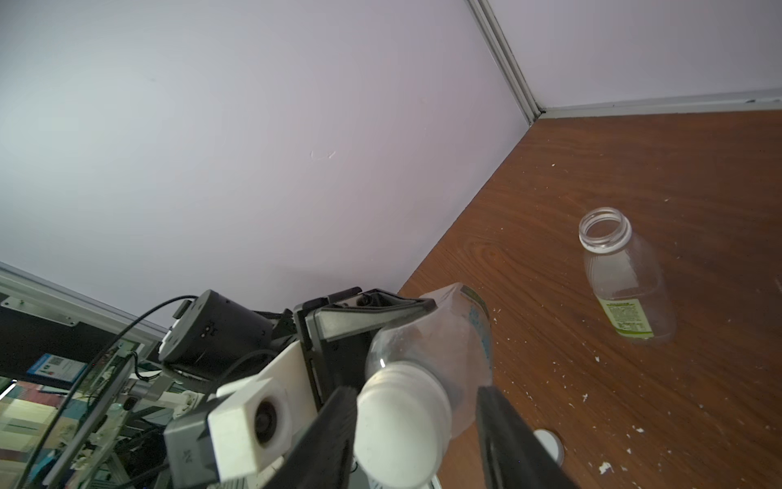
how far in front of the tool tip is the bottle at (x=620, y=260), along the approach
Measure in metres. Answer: 0.167 metres
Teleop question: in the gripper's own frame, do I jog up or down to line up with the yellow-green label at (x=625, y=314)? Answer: down
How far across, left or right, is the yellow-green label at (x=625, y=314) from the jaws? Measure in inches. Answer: right 9.5 inches
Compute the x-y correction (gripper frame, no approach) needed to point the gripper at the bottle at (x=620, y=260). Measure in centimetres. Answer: right 20.3 centimetres, down 4.0 centimetres
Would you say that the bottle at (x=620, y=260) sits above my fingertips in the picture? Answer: yes
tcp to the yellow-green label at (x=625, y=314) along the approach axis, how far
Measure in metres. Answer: 0.179 metres
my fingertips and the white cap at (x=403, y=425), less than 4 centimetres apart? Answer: yes
